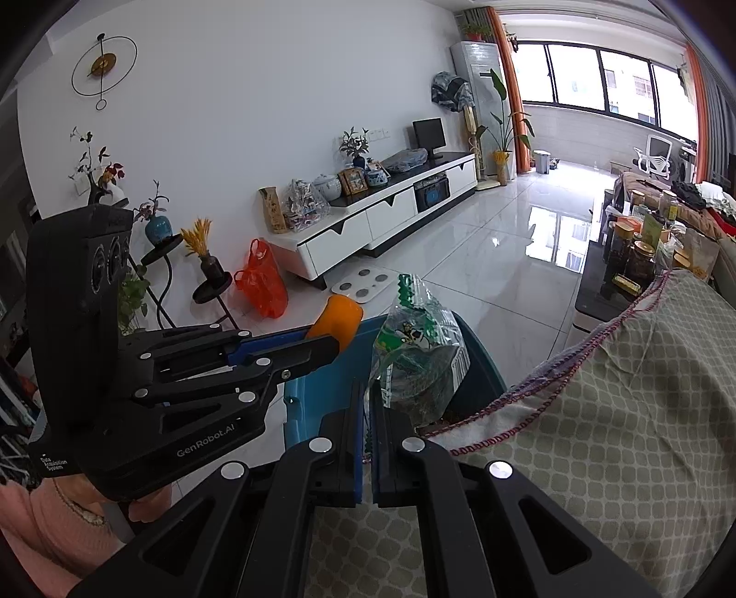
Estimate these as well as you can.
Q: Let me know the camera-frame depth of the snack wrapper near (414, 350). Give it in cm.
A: 10.3
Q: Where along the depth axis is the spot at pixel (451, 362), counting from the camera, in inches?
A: 4.2
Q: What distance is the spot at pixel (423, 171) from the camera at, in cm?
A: 185.5
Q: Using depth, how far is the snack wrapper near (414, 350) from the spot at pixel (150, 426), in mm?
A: 107
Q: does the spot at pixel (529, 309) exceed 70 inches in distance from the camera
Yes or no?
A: no
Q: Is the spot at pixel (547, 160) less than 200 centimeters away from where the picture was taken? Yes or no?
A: no
